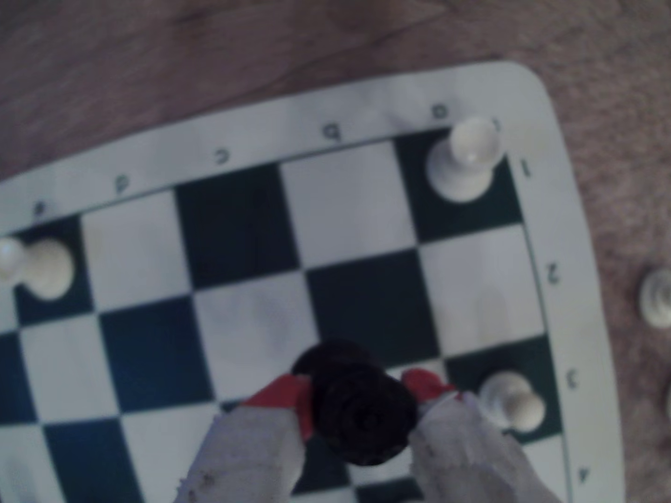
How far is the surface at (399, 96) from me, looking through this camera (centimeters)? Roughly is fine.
19cm

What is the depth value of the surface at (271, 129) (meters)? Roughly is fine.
0.19m

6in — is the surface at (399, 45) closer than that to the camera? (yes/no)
No

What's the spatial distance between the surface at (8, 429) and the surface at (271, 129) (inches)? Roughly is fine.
6in

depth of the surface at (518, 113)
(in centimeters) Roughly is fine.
19cm

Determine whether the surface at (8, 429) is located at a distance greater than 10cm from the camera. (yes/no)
Yes

